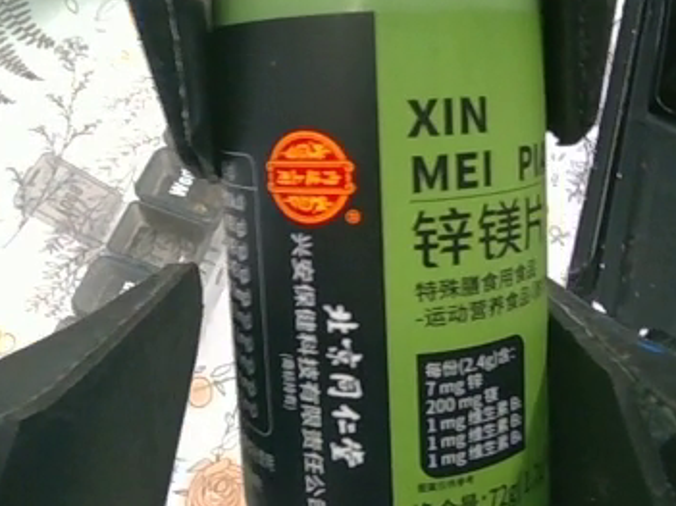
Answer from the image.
Q: how far is the green bottle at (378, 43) away from the gripper tips
(1) 3 inches (2) 6 inches (3) 1 inch
A: (1) 3 inches
